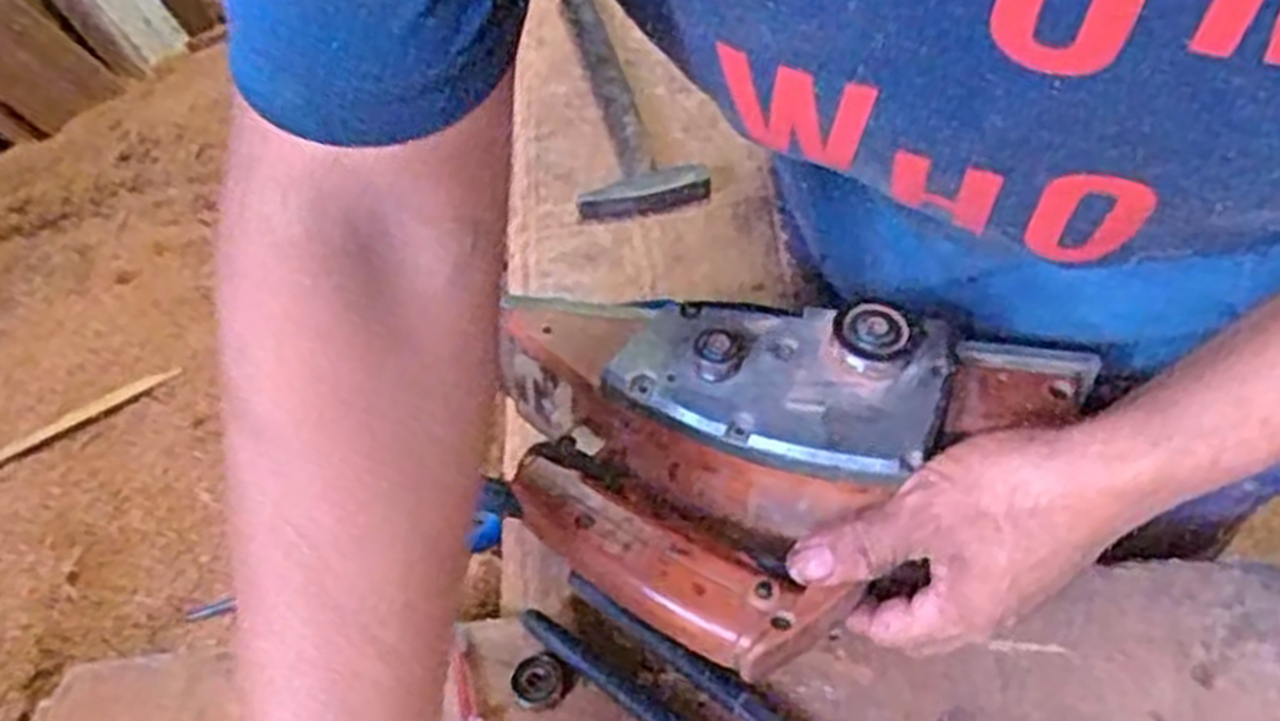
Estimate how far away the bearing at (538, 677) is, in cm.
52.9
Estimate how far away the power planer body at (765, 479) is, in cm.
49.0
